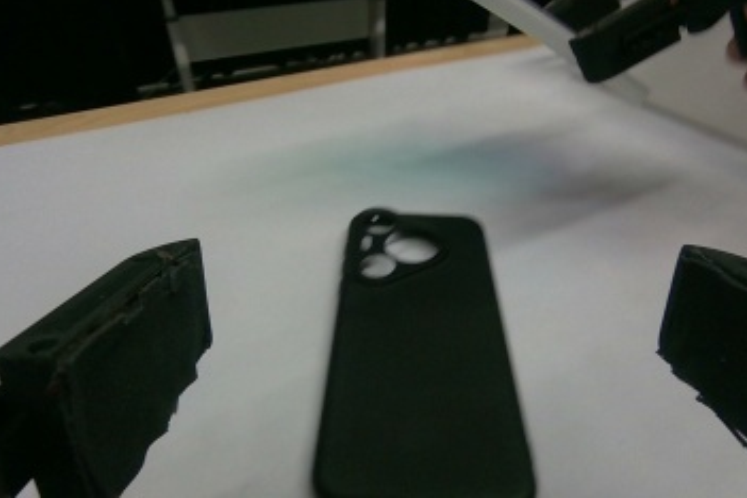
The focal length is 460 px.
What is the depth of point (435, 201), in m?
0.30
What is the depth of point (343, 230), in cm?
27.6
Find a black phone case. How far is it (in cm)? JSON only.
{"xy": [420, 426], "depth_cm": 17.0}
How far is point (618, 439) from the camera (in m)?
0.18
